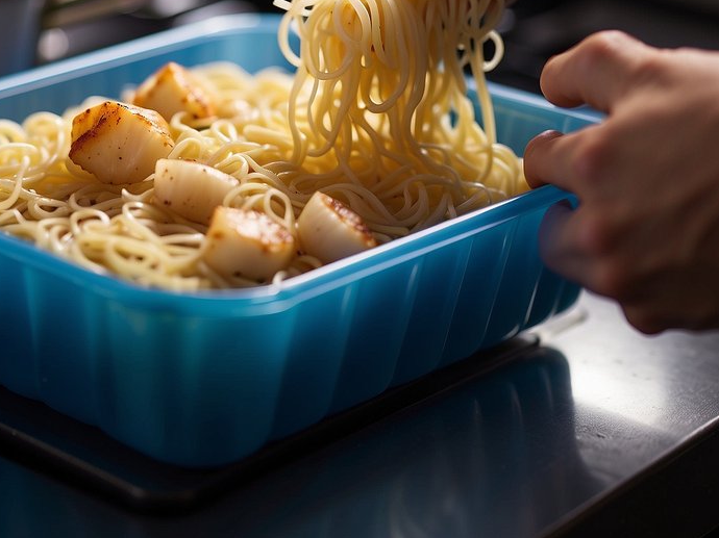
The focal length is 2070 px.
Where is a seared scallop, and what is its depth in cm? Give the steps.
Position in the image: (119, 142)
Opposite edges: (72, 139), (172, 145)
Apparent size = sqrt((172 - 72)^2 + (145 - 139)^2) = 100 px
True size: about 3.3 cm
Depth = focal length * true size / apparent size = 2070 * 3.3 / 100 = 68.3 cm
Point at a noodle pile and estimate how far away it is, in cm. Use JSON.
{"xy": [272, 134], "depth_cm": 73.7}
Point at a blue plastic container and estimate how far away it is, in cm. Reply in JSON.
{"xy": [174, 337], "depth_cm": 60.5}
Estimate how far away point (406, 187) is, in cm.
71.2
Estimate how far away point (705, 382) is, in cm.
70.9
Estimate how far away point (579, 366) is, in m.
0.72
